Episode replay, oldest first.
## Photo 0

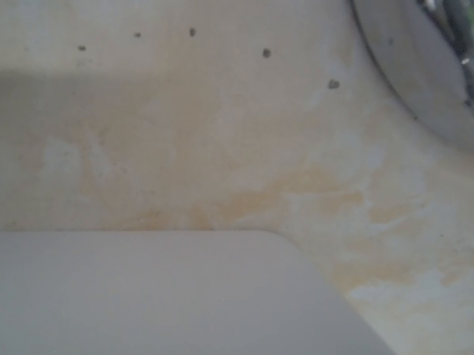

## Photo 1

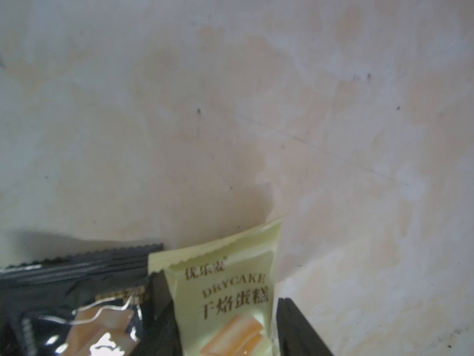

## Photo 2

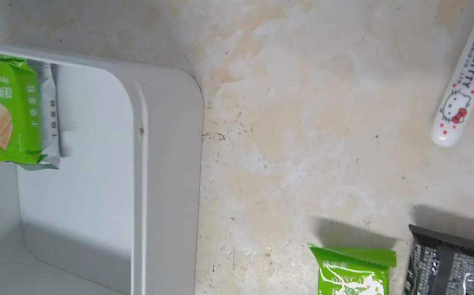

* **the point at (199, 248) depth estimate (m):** 0.24
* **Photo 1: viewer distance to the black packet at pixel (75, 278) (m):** 0.07
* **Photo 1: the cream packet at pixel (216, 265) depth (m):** 0.07
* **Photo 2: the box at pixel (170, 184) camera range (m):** 0.20
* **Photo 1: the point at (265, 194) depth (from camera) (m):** 0.09
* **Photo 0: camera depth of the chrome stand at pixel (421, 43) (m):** 0.08
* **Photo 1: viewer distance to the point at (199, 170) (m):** 0.08
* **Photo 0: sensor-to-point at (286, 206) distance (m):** 0.10
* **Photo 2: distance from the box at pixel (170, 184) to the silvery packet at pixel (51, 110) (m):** 0.13
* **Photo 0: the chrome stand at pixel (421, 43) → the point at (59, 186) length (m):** 0.11
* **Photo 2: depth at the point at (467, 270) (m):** 0.14
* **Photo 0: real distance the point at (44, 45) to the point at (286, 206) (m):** 0.09
